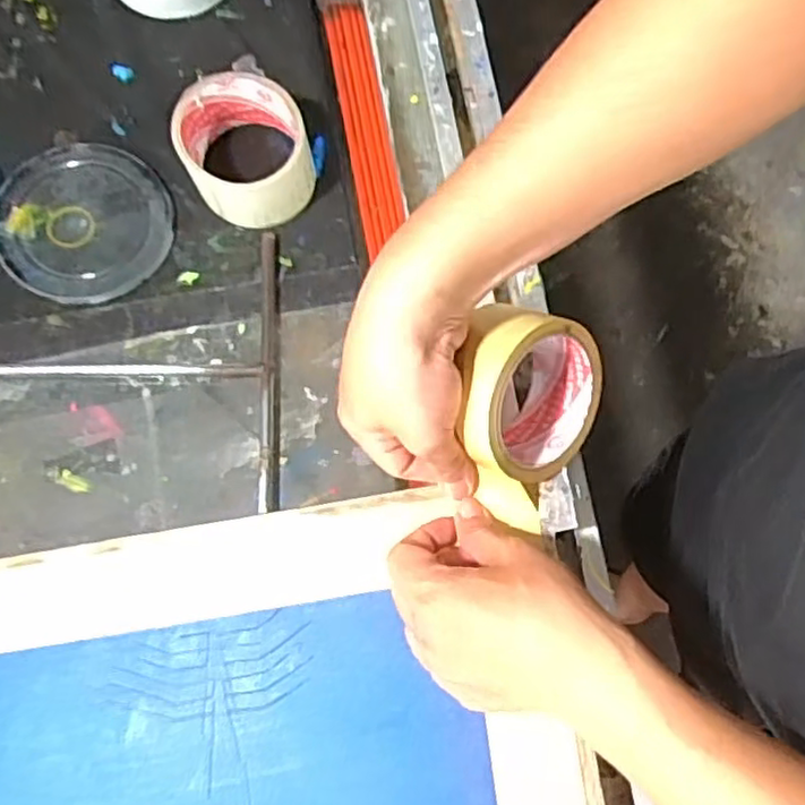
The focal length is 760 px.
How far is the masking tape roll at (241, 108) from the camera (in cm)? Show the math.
Edges: (243, 71), (243, 228)
True size ≈ 10.8 cm
Size in the image = 228 − 71 = 157 px
Distance = focal length × true size ÷ size in the image = 760 × 10.8 ÷ 157 = 52.3 cm
